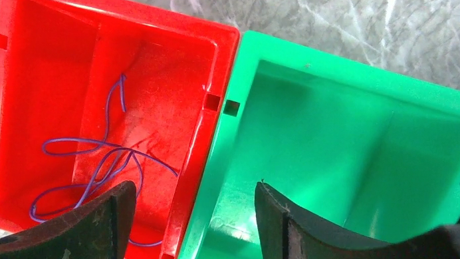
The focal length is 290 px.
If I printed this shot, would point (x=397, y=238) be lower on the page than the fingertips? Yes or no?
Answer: Yes.
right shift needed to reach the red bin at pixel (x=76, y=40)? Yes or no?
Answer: No.
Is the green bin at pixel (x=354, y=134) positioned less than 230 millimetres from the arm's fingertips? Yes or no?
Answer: Yes.
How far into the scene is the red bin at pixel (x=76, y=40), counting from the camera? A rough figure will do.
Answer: Around 191 millimetres.
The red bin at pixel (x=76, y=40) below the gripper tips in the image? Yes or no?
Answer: No.
